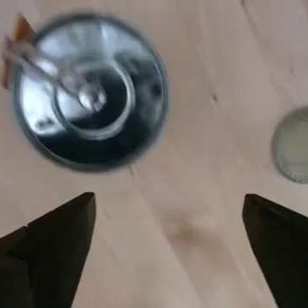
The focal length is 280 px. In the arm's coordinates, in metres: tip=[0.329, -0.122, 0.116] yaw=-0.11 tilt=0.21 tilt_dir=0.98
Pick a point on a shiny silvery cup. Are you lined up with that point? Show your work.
Shiny silvery cup: pixel (88, 90)
Spot straight below the gripper: (140, 156)
Gap right in the image ≈ -0.033 m
Gap up in the image ≈ 0.047 m
Image right, in the arm's axes = (cos(yaw), sin(yaw)) = (cos(-0.11), sin(-0.11)) = (0.994, -0.110)
Image up, in the arm's axes = (-sin(yaw), cos(yaw)) = (0.110, 0.994)
Move = gap right · image right + gap up · image up = -0.033 · (0.994, -0.110) + 0.047 · (0.110, 0.994) = (-0.028, 0.050) m
New position = tip + move = (0.329, -0.122) + (-0.028, 0.050) = (0.301, -0.072) m
Length of the move = √((-0.028)² + 0.050²) = 0.057 m
Lined up (within 0.02 m)? 0.057 ≥ 0.02, so no
